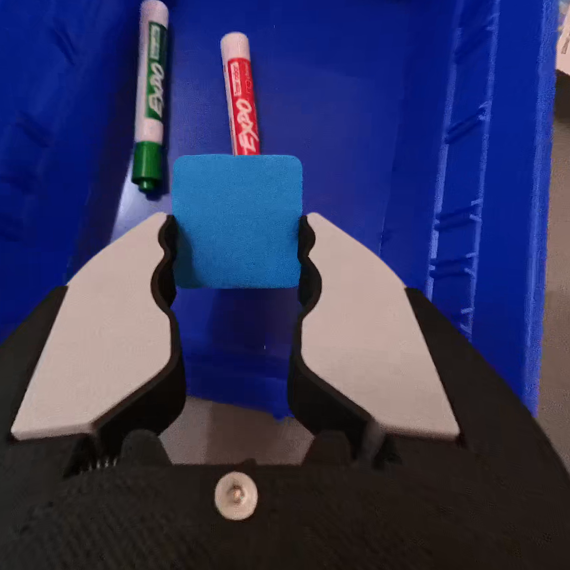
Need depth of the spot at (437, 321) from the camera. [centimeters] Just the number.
9.0

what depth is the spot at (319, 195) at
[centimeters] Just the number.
23.2

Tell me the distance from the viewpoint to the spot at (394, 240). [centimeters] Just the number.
22.3

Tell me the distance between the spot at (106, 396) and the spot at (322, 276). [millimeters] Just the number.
58

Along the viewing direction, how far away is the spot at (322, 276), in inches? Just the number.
3.9

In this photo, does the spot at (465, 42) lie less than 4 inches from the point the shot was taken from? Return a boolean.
false

